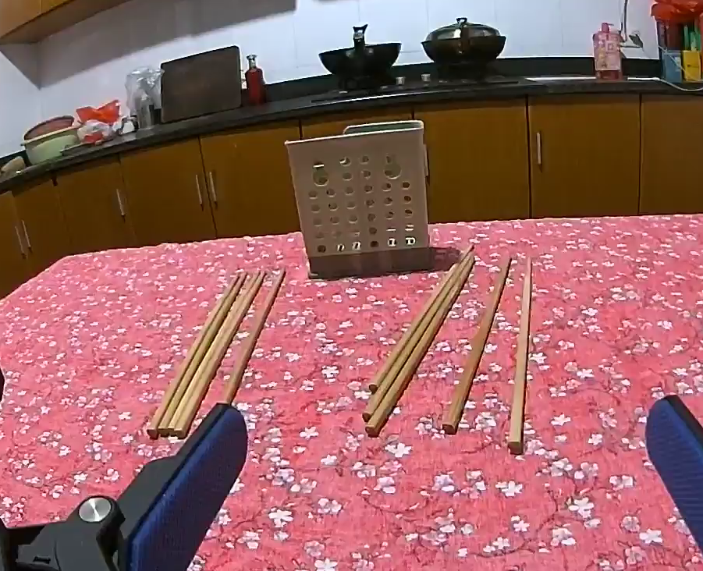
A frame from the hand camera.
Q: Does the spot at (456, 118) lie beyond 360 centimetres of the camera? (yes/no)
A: no
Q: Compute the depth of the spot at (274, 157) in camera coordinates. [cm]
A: around 160.9 centimetres
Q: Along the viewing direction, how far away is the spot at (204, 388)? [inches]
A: around 13.3 inches
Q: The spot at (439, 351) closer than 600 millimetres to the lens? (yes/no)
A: yes
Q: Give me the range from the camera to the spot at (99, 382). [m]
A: around 0.368 metres
